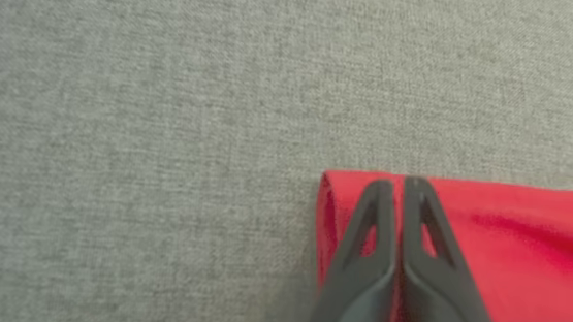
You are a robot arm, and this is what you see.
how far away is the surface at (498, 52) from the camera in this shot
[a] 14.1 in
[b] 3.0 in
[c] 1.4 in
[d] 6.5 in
d
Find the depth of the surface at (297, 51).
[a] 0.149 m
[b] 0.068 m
a
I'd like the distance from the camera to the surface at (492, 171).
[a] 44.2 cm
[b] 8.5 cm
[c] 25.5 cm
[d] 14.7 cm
d
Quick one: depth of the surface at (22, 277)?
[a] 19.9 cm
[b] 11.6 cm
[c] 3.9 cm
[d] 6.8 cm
b
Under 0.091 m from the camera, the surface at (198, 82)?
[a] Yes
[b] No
b
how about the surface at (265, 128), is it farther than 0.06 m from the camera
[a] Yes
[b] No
a
